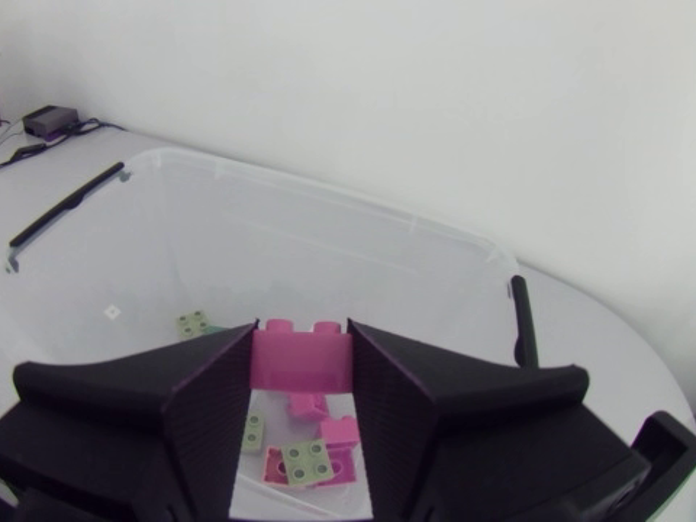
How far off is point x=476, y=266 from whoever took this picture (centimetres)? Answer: 21.0 cm
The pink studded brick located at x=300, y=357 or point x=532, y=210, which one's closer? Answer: The pink studded brick located at x=300, y=357
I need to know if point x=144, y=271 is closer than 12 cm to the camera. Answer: No
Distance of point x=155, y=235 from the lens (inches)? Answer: 9.4 in
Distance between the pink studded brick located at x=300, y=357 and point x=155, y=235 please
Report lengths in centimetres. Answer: 20.8 cm
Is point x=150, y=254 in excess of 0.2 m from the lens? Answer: Yes
